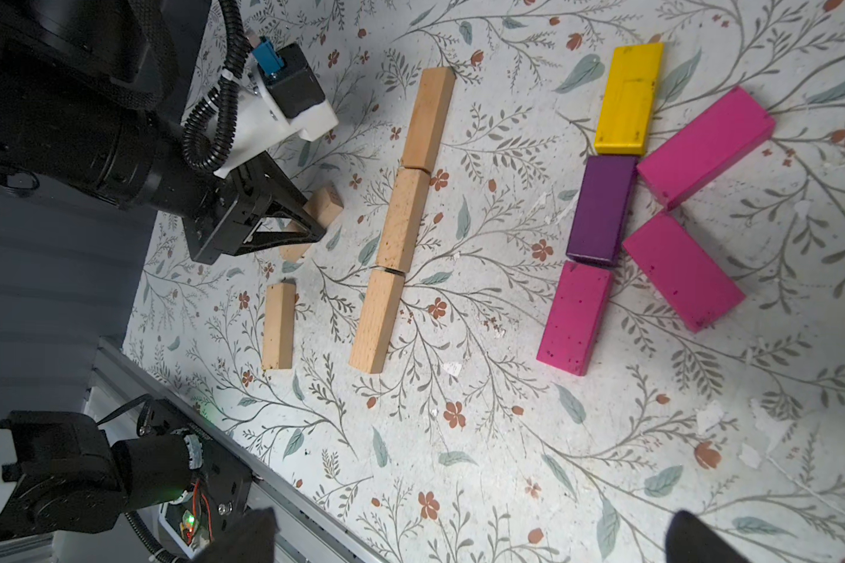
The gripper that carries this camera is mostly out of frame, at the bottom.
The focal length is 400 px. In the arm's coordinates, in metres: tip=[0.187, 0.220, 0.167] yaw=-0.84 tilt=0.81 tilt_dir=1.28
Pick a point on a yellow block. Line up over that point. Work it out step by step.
Yellow block: at (633, 74)
Where the gripper would land: (605, 451)
Gap right in the picture ~ 0.033 m
Gap up in the picture ~ 0.206 m
Picture right, in the arm's axes = (cos(yaw), sin(yaw)) = (cos(-0.84), sin(-0.84)) = (0.667, -0.745)
Picture up, in the arm's axes = (-sin(yaw), cos(yaw)) = (0.745, 0.667)
Move = gap right * picture right + gap up * picture up = 0.033 * (0.667, -0.745) + 0.206 * (0.745, 0.667) = (0.175, 0.113) m
Goal = tip + move = (0.187, 0.220) + (0.175, 0.113) = (0.362, 0.333) m
Length of the move = sqrt(0.175**2 + 0.113**2) = 0.208 m
Already lined up (within 0.02 m)? 0.208 >= 0.02, so no
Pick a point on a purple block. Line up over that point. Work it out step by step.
Purple block: at (609, 172)
Where the gripper would land: (605, 451)
Gap right in the picture ~ 0.015 m
Gap up in the picture ~ 0.152 m
Picture right, in the arm's axes = (cos(yaw), sin(yaw)) = (cos(-0.84), sin(-0.84)) = (0.667, -0.745)
Picture up, in the arm's axes = (-sin(yaw), cos(yaw)) = (0.745, 0.667)
Move = gap right * picture right + gap up * picture up = 0.015 * (0.667, -0.745) + 0.152 * (0.745, 0.667) = (0.123, 0.090) m
Goal = tip + move = (0.187, 0.220) + (0.123, 0.090) = (0.310, 0.310) m
Length of the move = sqrt(0.123**2 + 0.090**2) = 0.152 m
Already lined up (within 0.02 m)? 0.152 >= 0.02, so no
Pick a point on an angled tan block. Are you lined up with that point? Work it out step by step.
Angled tan block: at (410, 187)
Where the gripper would land: (605, 451)
Gap right in the picture ~ -0.133 m
Gap up in the picture ~ 0.178 m
Picture right, in the arm's axes = (cos(yaw), sin(yaw)) = (cos(-0.84), sin(-0.84)) = (0.667, -0.745)
Picture up, in the arm's axes = (-sin(yaw), cos(yaw)) = (0.745, 0.667)
Move = gap right * picture right + gap up * picture up = -0.133 * (0.667, -0.745) + 0.178 * (0.745, 0.667) = (0.044, 0.218) m
Goal = tip + move = (0.187, 0.220) + (0.044, 0.218) = (0.231, 0.438) m
Length of the move = sqrt(0.044**2 + 0.218**2) = 0.222 m
Lined up (within 0.02 m)? 0.222 >= 0.02, so no
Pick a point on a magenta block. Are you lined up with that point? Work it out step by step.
Magenta block: at (734, 123)
Where the gripper would land: (605, 451)
Gap right in the picture ~ 0.079 m
Gap up in the picture ~ 0.162 m
Picture right, in the arm's axes = (cos(yaw), sin(yaw)) = (cos(-0.84), sin(-0.84)) = (0.667, -0.745)
Picture up, in the arm's axes = (-sin(yaw), cos(yaw)) = (0.745, 0.667)
Move = gap right * picture right + gap up * picture up = 0.079 * (0.667, -0.745) + 0.162 * (0.745, 0.667) = (0.173, 0.049) m
Goal = tip + move = (0.187, 0.220) + (0.173, 0.049) = (0.360, 0.269) m
Length of the move = sqrt(0.173**2 + 0.049**2) = 0.180 m
Lined up (within 0.02 m)? 0.180 >= 0.02, so no
